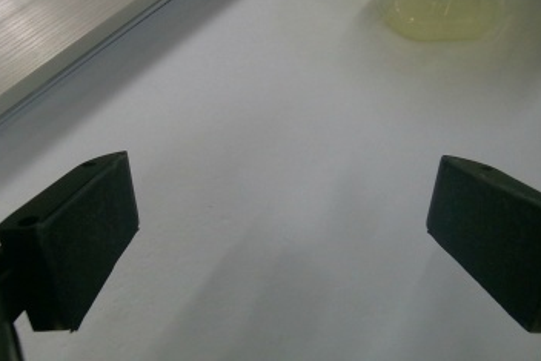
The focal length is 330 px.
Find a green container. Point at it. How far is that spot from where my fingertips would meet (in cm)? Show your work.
Where the fingertips would meet: at (289, 182), depth ≈ 11.2 cm
Green container: at (438, 16), depth ≈ 20.4 cm
Ahead = object depth - fingertip depth = 20.4 - 11.2 = 9.2 cm
Right of the fingertips ≈ 10.0 cm
Down from the fingertips ≈ -10.1 cm
Total distance = sqrt(ahead^2 + right^2 + down^2) = sqrt(9.2^2 + 10.0^2 + (-10.1)^2) = 16.9 cm
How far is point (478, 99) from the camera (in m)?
0.171
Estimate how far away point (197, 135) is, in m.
0.176
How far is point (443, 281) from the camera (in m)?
0.129
